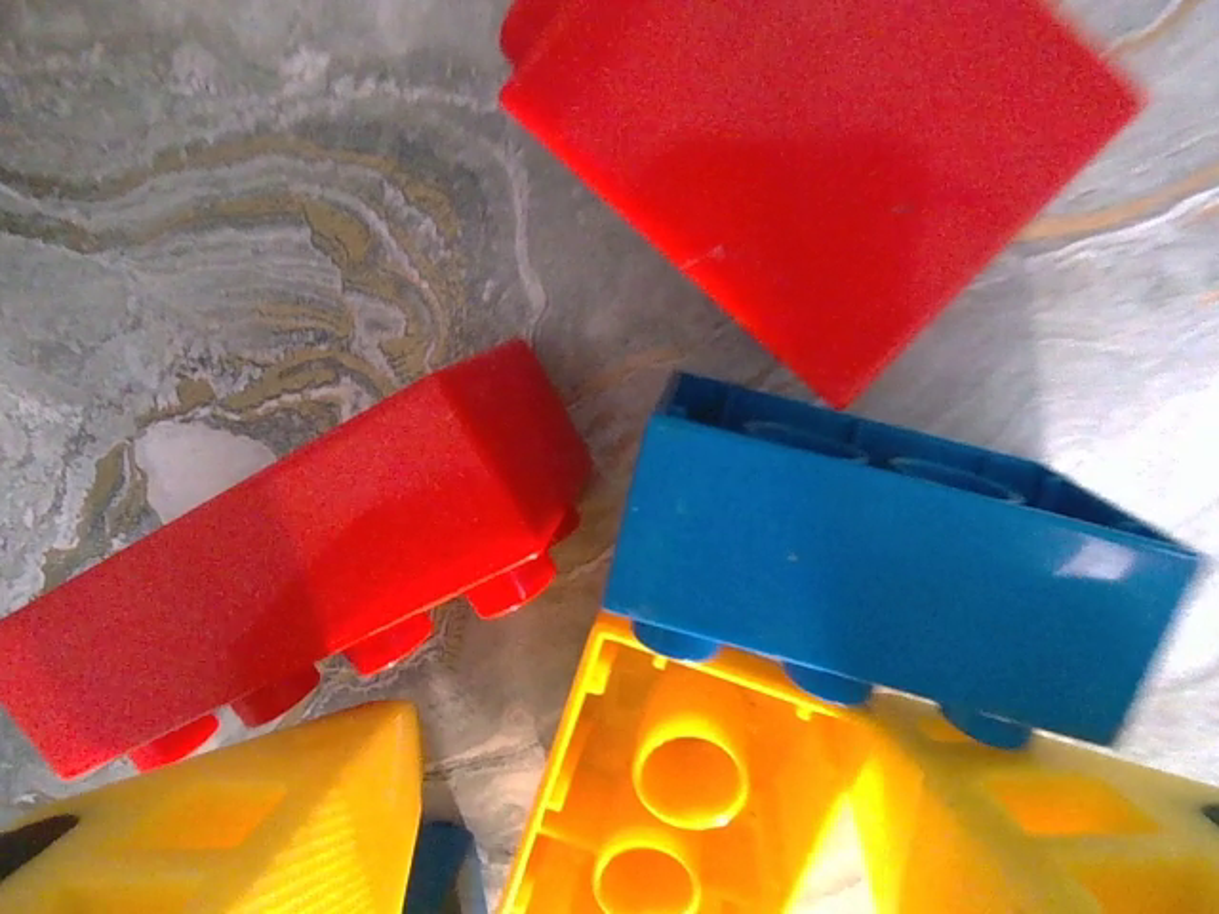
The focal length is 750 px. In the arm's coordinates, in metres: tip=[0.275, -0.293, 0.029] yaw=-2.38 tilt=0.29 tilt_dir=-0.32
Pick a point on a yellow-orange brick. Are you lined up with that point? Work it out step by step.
Yellow-orange brick: at (705, 800)
Where the gripper would land: (629, 739)
Offset right in the image ≈ 0.010 m
Offset up in the image ≈ -0.003 m
Image right, in the arm's axes = (cos(yaw), sin(yaw)) = (cos(-2.38), sin(-2.38)) = (-0.724, -0.690)
Image up, in the arm's axes = (-sin(yaw), cos(yaw)) = (0.690, -0.724)
Move = offset right · image right + offset up · image up = 0.010 · (-0.724, -0.690) + (-0.003) · (0.690, -0.724) = (-0.009, -0.005) m
Goal = tip + move = (0.275, -0.293) + (-0.009, -0.005) = (0.266, -0.298) m
Distance to move = √((-0.009)² + (-0.005)²) = 0.010 m
Lined up (within 0.02 m)? 0.010 < 0.02, so yes
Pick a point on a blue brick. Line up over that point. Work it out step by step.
Blue brick: at (877, 562)
Where the gripper would land: (629, 739)
Offset right in the image ≈ 0.025 m
Offset up in the image ≈ 0.032 m
Image right, in the arm's axes = (cos(yaw), sin(yaw)) = (cos(-2.38), sin(-2.38)) = (-0.724, -0.690)
Image up, in the arm's axes = (-sin(yaw), cos(yaw)) = (0.690, -0.724)
Move = offset right · image right + offset up · image up = 0.025 · (-0.724, -0.690) + 0.032 · (0.690, -0.724) = (0.004, -0.040) m
Goal = tip + move = (0.275, -0.293) + (0.004, -0.040) = (0.279, -0.333) m
Distance to move = √(0.004² + (-0.040)²) = 0.040 m
Already lined up (within 0.02 m)? 0.040 ≥ 0.02, so no
